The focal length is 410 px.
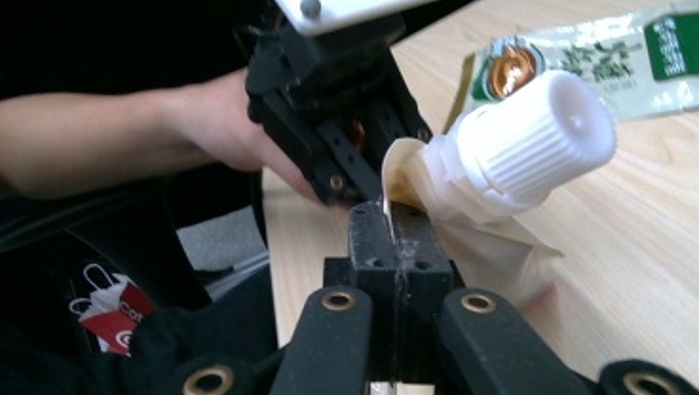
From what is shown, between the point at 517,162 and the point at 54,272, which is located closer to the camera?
the point at 517,162

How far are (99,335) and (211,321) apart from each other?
0.994 metres

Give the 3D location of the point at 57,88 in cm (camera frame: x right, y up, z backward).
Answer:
(-73.0, 27.4, -101.9)

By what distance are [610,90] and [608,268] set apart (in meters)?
0.144

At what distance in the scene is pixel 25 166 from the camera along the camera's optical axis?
35.1 centimetres

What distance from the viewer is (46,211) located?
39.6 centimetres

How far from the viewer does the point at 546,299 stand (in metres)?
0.192

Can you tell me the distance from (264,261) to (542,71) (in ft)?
3.794

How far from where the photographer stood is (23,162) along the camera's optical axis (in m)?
0.350

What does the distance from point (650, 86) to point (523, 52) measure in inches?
3.74

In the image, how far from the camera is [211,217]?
1.364 metres

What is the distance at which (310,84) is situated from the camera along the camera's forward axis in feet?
0.599

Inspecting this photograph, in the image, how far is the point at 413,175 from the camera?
10.9cm

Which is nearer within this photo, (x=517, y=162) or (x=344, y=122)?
(x=517, y=162)

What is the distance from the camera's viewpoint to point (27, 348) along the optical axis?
32.2 cm

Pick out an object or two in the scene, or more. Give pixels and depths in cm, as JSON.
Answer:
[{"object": "white ribbed screw cap", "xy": [525, 137], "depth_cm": 8.2}]

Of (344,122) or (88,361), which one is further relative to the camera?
(88,361)

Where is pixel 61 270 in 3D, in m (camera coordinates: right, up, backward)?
(-0.833, -0.212, -1.171)
